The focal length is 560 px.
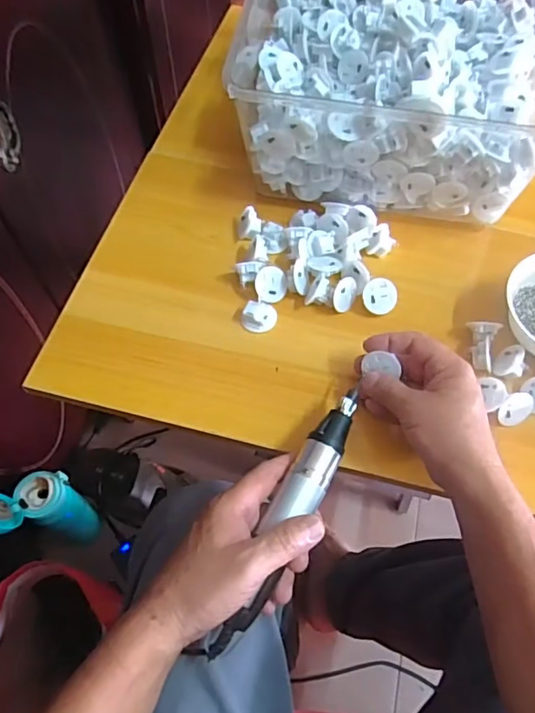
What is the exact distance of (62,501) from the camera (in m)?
0.761

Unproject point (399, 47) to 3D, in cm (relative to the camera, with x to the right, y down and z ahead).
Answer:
(12.7, -29.5, 53.1)

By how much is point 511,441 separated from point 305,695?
52.3 cm

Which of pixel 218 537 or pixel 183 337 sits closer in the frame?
pixel 218 537

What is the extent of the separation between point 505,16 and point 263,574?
1.895 feet

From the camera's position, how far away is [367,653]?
32.49 inches

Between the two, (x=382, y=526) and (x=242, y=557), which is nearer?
(x=242, y=557)

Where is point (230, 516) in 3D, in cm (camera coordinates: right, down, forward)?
(-2.5, 11.1, 38.6)

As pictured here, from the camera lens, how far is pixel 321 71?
1.775 feet

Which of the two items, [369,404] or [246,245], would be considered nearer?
[369,404]

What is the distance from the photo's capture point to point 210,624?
356 mm

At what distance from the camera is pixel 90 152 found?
2.542 ft

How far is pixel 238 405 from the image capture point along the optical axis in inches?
19.12

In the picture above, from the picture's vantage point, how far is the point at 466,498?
38.2 cm

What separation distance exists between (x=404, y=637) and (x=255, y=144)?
53.2 cm

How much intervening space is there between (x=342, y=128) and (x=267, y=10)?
0.197 m

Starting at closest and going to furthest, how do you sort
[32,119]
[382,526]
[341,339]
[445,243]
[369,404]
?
[369,404], [341,339], [445,243], [32,119], [382,526]

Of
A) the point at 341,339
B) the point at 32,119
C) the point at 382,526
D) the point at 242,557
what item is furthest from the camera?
the point at 382,526

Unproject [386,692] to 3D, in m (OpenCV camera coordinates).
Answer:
(0.174, 0.489, 0.792)

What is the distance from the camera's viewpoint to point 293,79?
0.542 metres

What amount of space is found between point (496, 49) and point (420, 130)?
16.4 cm

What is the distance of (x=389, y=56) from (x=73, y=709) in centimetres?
57.6

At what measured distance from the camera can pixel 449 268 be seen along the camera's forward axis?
0.555 meters
